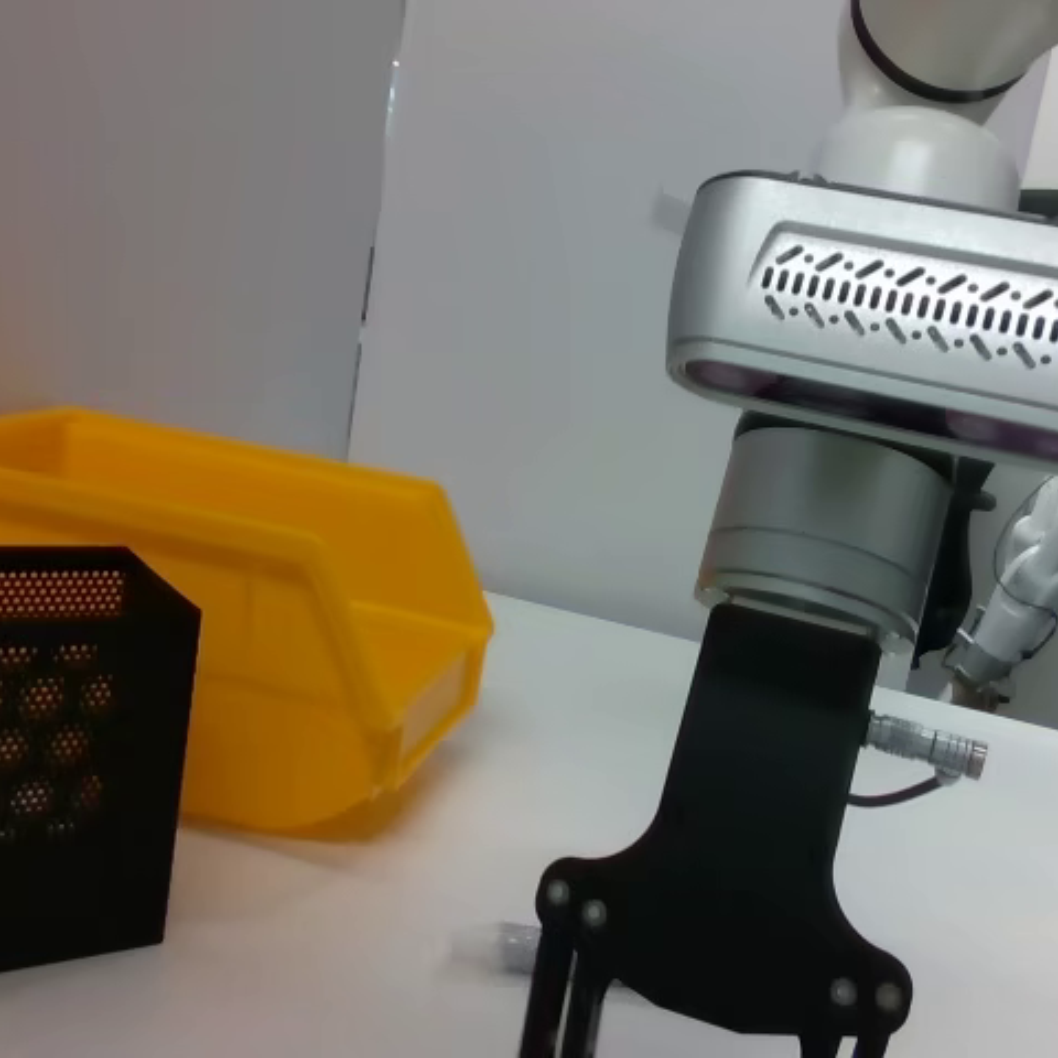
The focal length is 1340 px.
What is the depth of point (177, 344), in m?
0.708
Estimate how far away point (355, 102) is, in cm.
83.5
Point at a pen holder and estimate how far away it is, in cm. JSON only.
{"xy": [36, 706], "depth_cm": 37.7}
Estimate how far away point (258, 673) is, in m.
0.484
